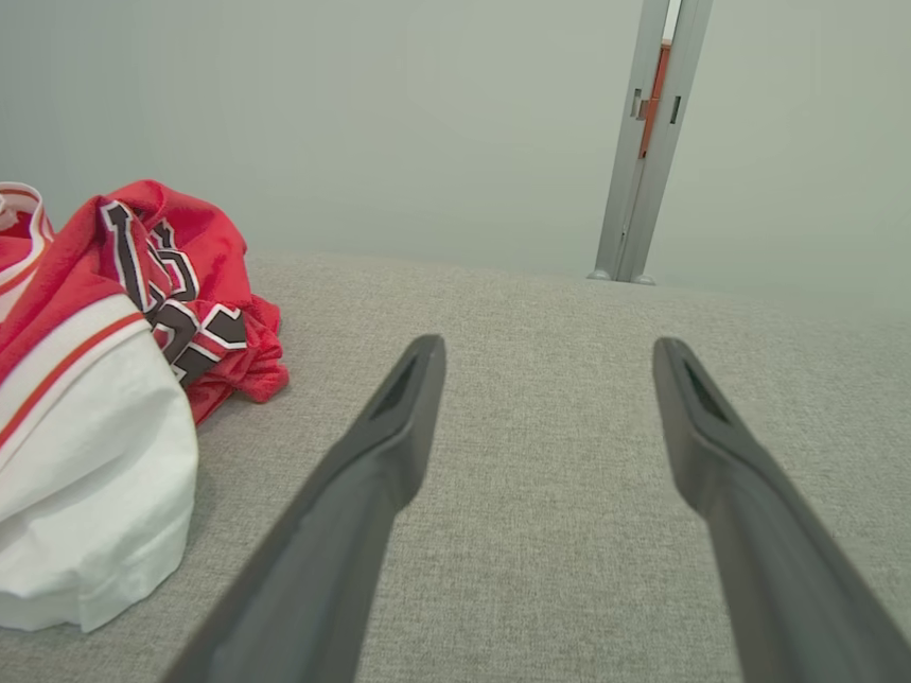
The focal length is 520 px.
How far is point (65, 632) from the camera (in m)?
0.175
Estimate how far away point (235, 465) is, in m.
0.243
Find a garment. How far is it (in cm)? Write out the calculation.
Position in the image: (29, 386)
Endpoints: (68, 223), (68, 622)
Size in pixels = 622 - 223 = 399 px
Actual size ≈ 15.1 cm
Distance from the camera = focal length × actual size / size in pixels = 520 × 15.1 / 399 = 19.7 cm
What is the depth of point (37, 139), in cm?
68.6
